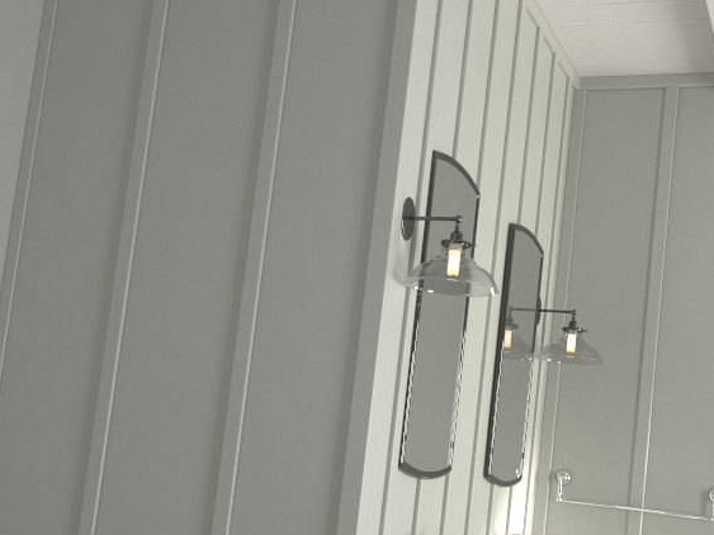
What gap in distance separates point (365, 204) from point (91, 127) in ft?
2.93

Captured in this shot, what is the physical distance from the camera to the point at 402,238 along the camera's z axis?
9.31 feet

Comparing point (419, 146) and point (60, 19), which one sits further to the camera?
point (60, 19)

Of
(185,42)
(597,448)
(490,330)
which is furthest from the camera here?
(597,448)

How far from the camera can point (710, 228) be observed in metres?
4.21

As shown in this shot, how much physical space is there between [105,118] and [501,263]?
1.34 m

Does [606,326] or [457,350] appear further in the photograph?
[606,326]

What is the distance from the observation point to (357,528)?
2618 millimetres

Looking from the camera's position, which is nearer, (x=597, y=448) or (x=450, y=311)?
(x=450, y=311)

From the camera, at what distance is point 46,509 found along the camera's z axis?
2974mm

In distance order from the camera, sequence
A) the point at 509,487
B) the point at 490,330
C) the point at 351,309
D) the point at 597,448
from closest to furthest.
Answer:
1. the point at 351,309
2. the point at 490,330
3. the point at 509,487
4. the point at 597,448

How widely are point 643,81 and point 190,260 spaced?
222 cm

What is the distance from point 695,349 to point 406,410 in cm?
169

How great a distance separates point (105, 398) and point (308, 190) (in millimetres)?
780

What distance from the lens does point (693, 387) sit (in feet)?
13.5

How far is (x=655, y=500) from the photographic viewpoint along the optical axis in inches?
161

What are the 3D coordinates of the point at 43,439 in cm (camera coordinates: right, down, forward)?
(-86, 47, 302)

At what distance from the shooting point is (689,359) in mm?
4137

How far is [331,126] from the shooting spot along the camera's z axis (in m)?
2.88

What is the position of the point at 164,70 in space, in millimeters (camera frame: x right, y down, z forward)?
(-533, -544, 3113)

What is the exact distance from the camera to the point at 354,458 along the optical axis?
2.66 meters

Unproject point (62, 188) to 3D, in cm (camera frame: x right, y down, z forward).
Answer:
(-84, -23, 317)

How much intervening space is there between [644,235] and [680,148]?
35cm
